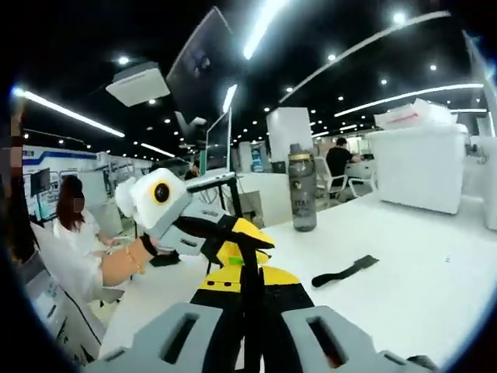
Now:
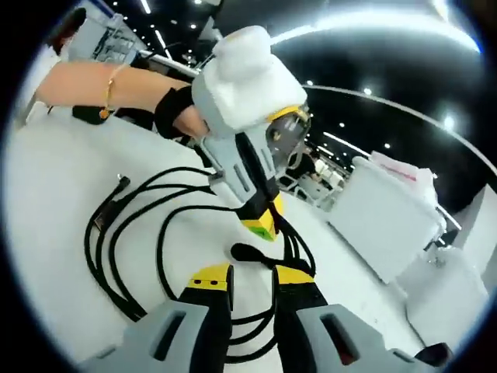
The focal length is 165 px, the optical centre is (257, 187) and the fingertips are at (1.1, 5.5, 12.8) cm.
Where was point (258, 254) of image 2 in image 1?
[327, 277]
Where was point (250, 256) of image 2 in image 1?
[324, 280]
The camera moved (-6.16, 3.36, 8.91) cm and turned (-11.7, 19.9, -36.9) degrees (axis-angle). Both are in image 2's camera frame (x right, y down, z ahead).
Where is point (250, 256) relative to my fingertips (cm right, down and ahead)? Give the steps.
Match in image 1: (324, 280)
Lens distortion: significant, but it mostly cancels in the depth
Corrected for the turn = (324, 280) rotated by (11.7, -19.9, 36.9) degrees = (213, 242)
Parallax in x = 213 - 250 = -37 px
Pixels from centre = 213 - 257 = -44 px
Depth = (focal length × move right - pixels from centre × move ahead) / parallax = (165 × (-6.16) - (-44) × 8.91) / (-37) = (-1016.4 - (-392.04)) / (-37) = -624.36 / (-37) = 16.9 cm
Right of the camera ≈ -0.7 cm
Down from the camera ≈ 7.6 cm
Offset = (right, down, depth) - fingertips = (-0.7, 7.6, 16.9) - (1.1, 5.5, 12.8) = (-1.8, 2.1, 4.1) cm
Between the fingers? no
